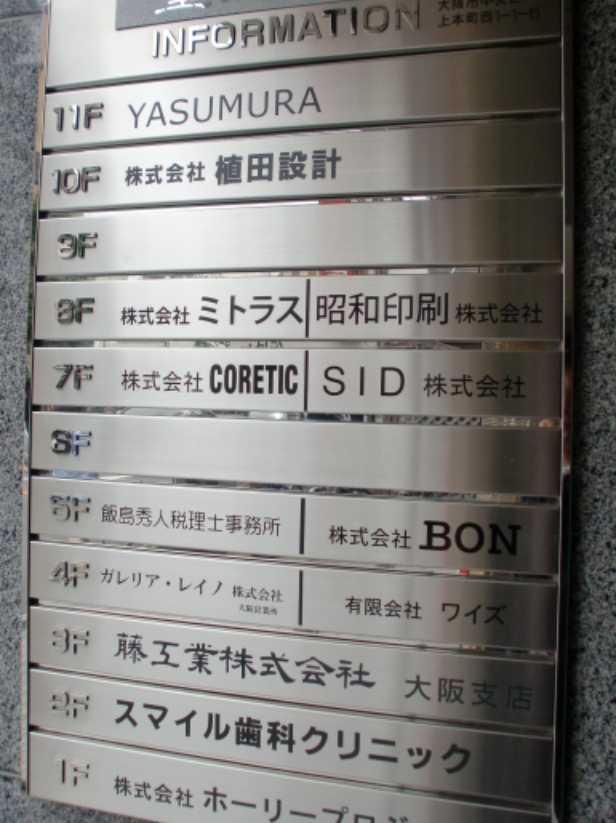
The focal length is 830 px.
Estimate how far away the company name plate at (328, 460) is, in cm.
61.4
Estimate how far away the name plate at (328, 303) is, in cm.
61.5
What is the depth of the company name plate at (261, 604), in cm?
61.3
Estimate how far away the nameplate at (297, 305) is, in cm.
61.5
